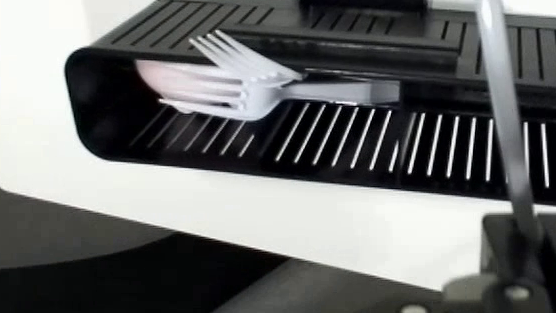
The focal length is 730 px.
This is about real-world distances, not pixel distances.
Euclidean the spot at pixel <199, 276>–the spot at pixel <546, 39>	53.7 in.
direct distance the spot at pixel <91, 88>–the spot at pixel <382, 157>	6.0 in.
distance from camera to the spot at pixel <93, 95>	15.6 in.
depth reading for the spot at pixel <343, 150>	15.3 in.
